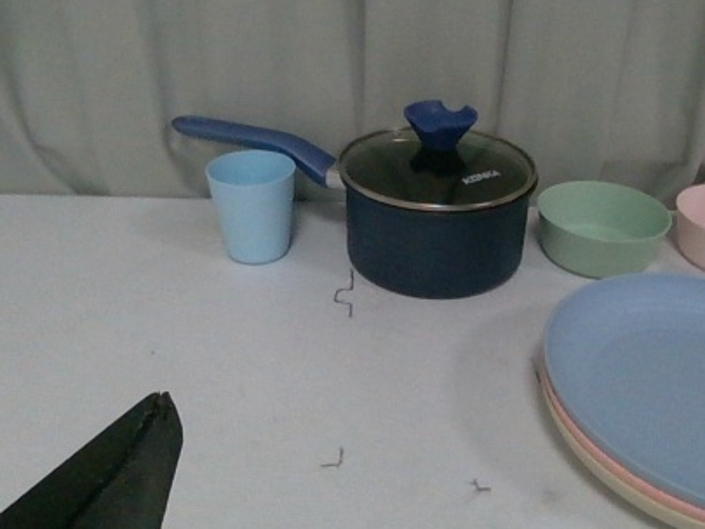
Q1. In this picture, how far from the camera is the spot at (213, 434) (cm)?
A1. 44.9 cm from the camera.

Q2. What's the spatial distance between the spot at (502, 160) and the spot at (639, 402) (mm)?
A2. My estimate is 232 mm.

